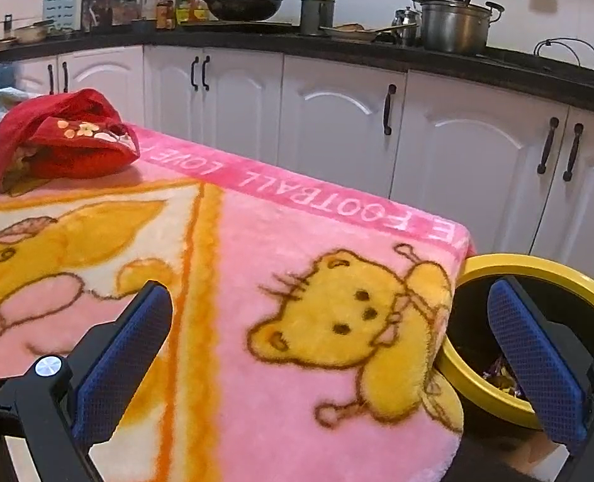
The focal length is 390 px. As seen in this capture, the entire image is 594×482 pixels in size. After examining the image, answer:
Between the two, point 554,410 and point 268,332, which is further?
point 268,332

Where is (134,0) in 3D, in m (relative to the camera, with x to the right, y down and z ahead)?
(-0.935, -1.283, 1.706)

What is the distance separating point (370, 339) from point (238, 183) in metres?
0.311

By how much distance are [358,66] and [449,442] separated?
897mm

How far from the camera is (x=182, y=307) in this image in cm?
29.5

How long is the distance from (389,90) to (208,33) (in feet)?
2.390

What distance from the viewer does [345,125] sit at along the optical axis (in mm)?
997

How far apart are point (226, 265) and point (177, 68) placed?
129.8 cm

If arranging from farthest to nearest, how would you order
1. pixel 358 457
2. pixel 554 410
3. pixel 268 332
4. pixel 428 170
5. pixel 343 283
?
pixel 428 170
pixel 343 283
pixel 268 332
pixel 358 457
pixel 554 410

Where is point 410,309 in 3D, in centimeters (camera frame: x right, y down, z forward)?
(9.0, 5.7, 30.2)

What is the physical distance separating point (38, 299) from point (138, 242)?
124 mm

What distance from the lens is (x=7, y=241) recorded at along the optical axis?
0.336 metres

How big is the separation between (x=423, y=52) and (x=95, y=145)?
706mm

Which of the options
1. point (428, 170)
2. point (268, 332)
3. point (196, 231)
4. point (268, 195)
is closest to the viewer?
point (268, 332)

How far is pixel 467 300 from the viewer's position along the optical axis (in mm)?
469

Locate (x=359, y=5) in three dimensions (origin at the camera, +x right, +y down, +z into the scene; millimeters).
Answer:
(245, -945, 1341)

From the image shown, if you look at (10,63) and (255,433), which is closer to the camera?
(255,433)

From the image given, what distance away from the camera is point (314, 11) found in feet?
4.051

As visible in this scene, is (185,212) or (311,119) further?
(311,119)

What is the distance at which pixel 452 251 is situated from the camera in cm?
39.7

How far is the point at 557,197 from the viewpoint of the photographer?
2.332 feet

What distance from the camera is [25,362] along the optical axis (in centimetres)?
21.7

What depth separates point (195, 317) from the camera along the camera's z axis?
0.287m
